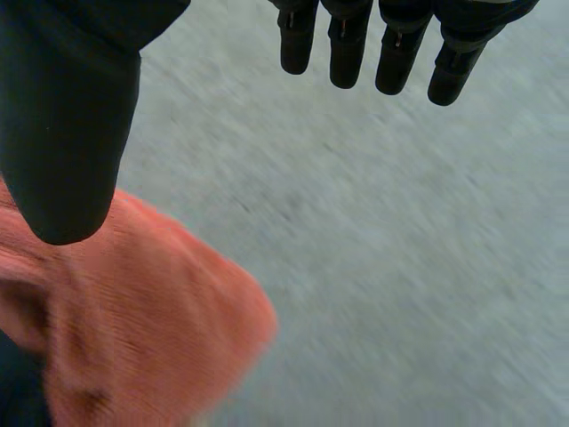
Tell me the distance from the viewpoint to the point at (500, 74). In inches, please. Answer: 24.6
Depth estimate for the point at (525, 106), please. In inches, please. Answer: 25.3
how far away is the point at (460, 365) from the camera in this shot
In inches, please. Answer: 29.1
